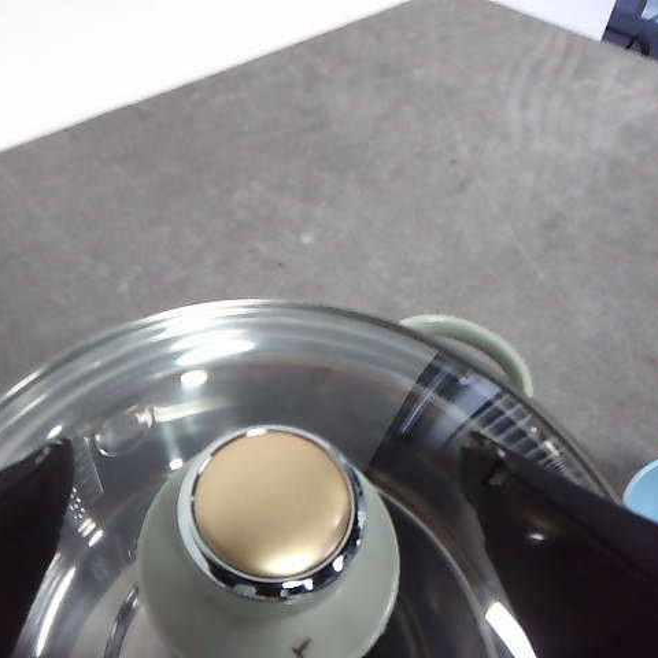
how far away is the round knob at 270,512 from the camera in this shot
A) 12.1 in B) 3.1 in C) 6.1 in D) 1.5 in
C) 6.1 in
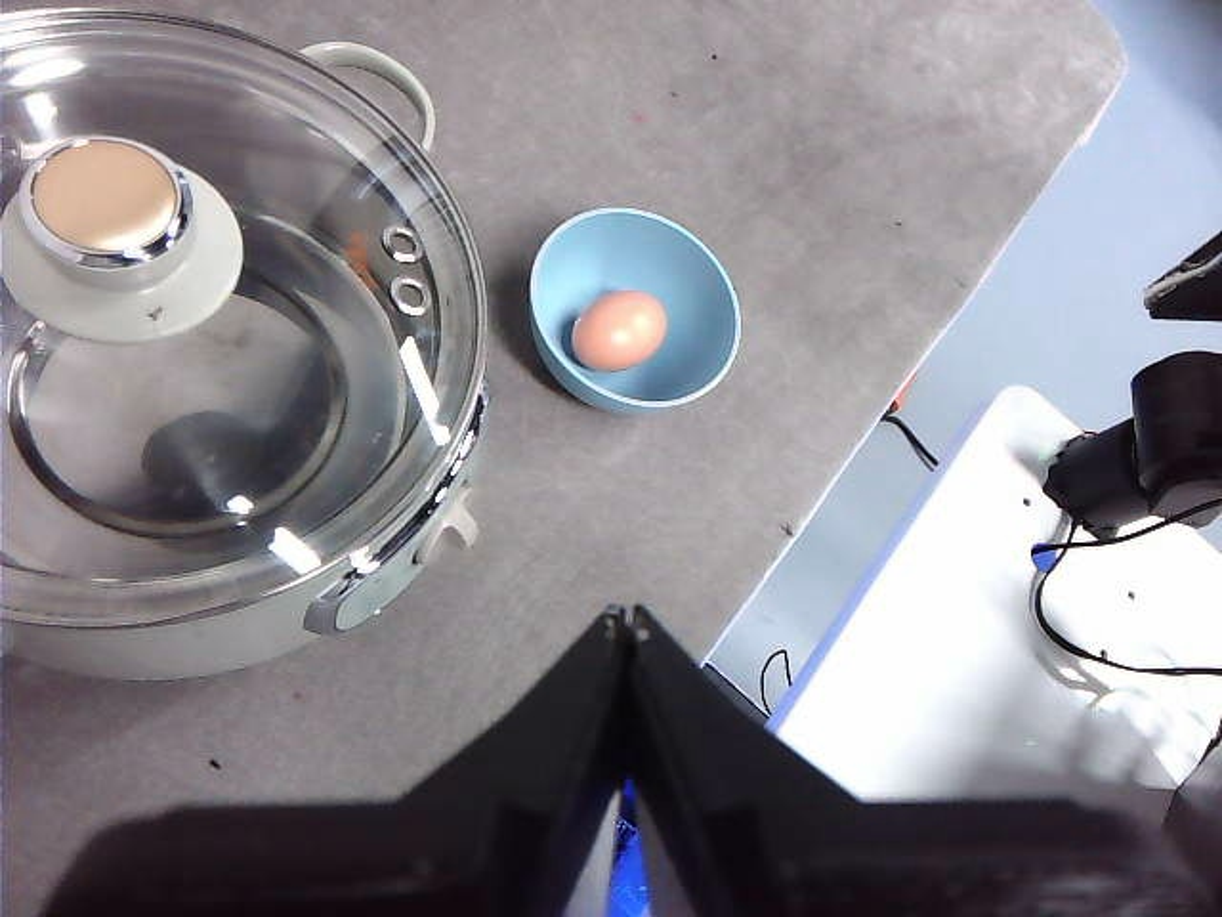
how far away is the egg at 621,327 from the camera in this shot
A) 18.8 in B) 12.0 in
A) 18.8 in
